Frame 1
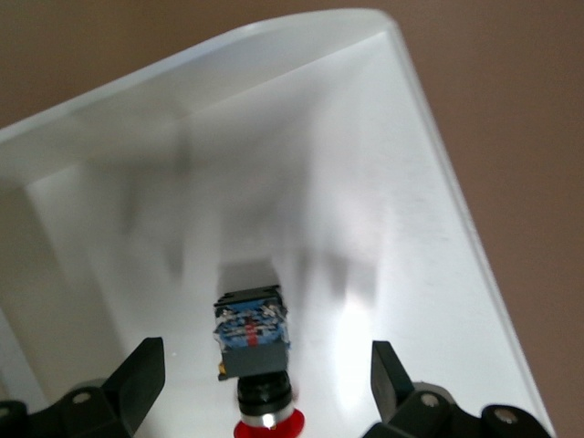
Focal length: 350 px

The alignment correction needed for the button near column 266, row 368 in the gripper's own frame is 0.004 m left and 0.024 m down.
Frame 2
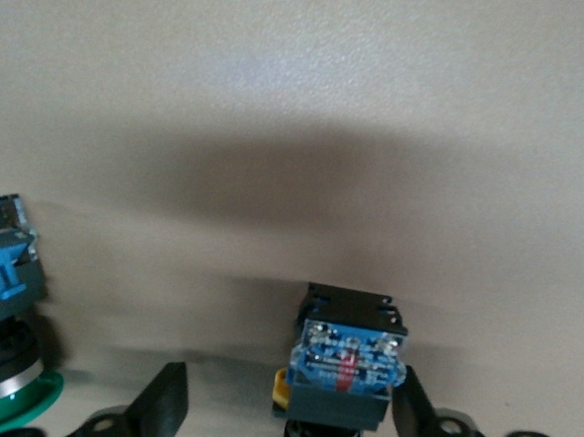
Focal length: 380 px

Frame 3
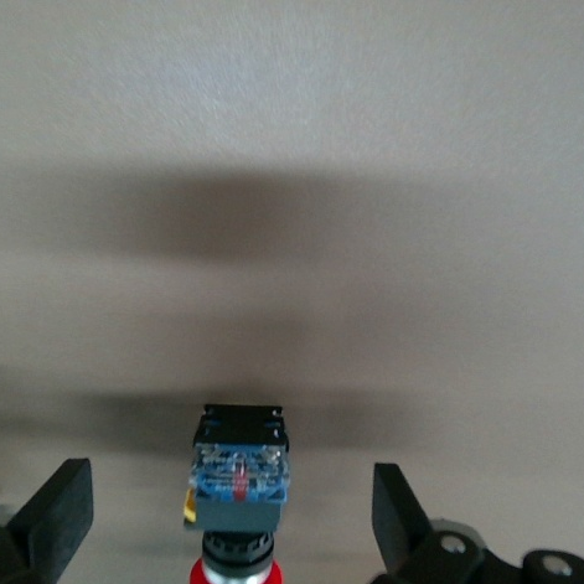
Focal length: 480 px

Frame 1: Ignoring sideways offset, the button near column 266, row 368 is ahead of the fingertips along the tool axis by 0.025 m.
